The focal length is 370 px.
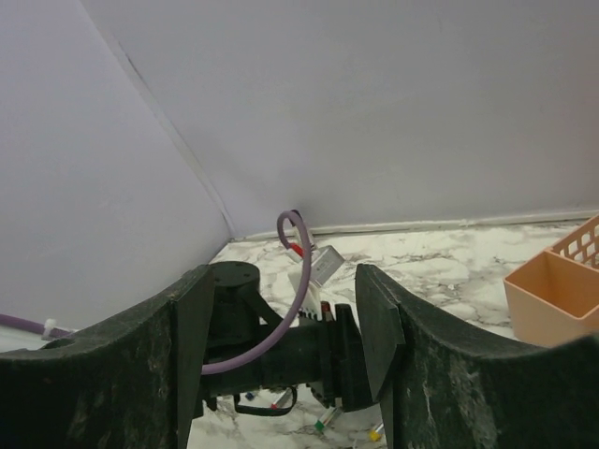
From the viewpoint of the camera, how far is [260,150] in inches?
31.43

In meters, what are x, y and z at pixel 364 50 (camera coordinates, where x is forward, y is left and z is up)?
(0.575, -0.099, 0.275)

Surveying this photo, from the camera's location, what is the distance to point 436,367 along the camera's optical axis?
6.5 cm

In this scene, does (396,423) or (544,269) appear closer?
(396,423)

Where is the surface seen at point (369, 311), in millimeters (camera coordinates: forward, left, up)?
(121, -22, -28)

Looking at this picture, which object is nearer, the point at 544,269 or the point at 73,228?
the point at 544,269

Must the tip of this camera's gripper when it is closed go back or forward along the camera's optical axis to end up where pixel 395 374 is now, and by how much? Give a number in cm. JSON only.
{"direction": "back", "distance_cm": 5.8}

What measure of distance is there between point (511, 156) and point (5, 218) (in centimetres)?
83.1

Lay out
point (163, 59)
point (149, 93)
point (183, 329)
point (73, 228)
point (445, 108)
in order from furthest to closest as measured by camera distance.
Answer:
1. point (149, 93)
2. point (163, 59)
3. point (73, 228)
4. point (445, 108)
5. point (183, 329)

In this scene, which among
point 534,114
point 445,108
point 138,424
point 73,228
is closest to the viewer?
point 138,424

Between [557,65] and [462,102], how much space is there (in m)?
0.12

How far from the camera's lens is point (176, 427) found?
0.327ft

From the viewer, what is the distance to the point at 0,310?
60.1 centimetres

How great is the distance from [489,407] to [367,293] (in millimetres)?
71

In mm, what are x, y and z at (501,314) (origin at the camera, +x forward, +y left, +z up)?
(458, -250, -111)

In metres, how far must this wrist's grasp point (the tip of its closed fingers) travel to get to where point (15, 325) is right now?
0.24

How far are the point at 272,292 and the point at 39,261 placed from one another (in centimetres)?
41.9

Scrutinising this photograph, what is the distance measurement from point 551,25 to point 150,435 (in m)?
0.59

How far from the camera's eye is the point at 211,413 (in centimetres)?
50.9

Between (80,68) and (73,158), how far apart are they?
0.606 feet

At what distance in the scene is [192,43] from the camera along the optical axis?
0.71 m

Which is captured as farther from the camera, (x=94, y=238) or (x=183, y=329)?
(x=94, y=238)

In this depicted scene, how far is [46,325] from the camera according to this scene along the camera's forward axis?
0.29 meters

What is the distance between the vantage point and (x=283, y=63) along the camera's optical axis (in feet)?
2.14

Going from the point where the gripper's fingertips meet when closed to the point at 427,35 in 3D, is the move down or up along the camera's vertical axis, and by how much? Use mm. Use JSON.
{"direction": "up", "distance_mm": 292}

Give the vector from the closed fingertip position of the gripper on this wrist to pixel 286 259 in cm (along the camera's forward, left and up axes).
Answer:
(63.7, 2.4, -5.3)

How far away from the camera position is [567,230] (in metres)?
0.53
